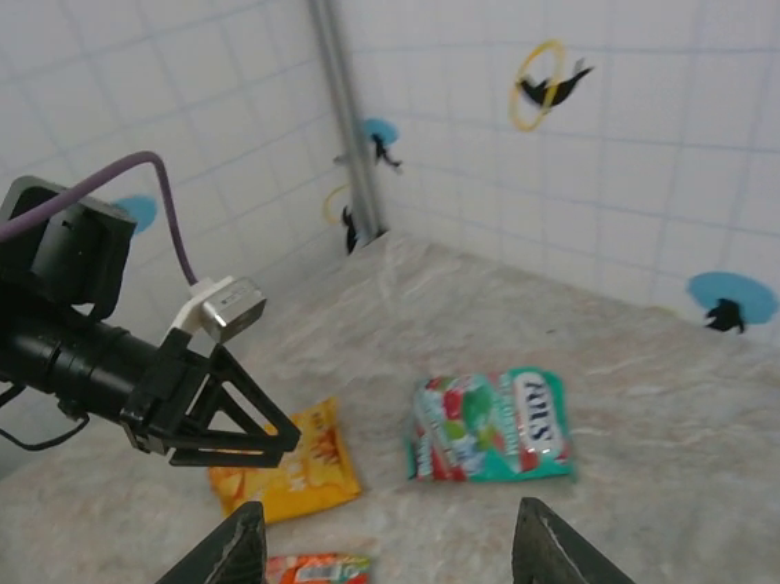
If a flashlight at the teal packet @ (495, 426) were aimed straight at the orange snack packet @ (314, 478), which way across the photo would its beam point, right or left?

left

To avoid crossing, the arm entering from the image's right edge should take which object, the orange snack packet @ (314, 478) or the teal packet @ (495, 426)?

the teal packet

